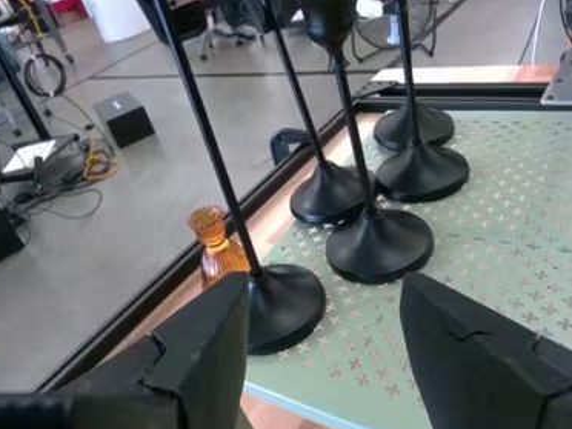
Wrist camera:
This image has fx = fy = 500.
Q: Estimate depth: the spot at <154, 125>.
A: 360.9cm
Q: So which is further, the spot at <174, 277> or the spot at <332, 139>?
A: the spot at <332, 139>
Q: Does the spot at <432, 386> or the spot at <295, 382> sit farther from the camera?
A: the spot at <295, 382>
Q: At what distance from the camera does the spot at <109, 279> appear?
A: 224.1cm
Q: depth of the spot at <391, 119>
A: 43.2cm
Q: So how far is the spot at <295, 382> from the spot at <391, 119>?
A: 26.0cm
